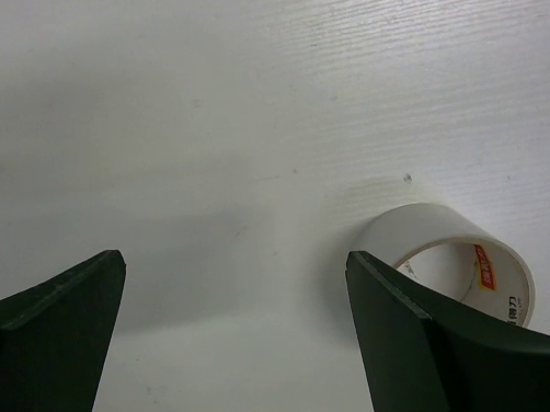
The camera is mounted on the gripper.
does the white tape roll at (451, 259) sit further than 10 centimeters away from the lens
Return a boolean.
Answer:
true
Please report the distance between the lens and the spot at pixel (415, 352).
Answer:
about 9.0 centimeters
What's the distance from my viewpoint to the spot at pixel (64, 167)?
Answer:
about 21.4 centimeters
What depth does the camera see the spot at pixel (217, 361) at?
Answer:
about 25.9 centimeters
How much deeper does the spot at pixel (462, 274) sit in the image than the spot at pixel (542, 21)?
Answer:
about 4.1 centimeters
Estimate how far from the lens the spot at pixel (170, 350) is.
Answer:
about 25.3 centimeters
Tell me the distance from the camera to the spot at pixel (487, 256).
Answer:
about 23.8 centimeters
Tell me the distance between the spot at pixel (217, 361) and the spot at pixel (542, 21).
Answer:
about 25.1 centimeters
